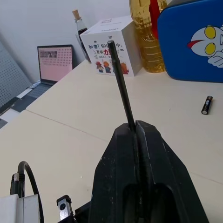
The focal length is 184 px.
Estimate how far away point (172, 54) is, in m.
0.432
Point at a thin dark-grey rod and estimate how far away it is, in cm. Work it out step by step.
Pixel: (121, 86)
Endpoints: (110, 40), (132, 131)
Size in the image = sqrt((132 - 110)^2 + (131 - 40)^2) = 94 px
Actual size: about 4.4 cm
Depth = focal length * actual size / size in the image = 184 * 4.4 / 94 = 8.6 cm
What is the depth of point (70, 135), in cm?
46.2
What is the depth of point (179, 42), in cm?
40.1
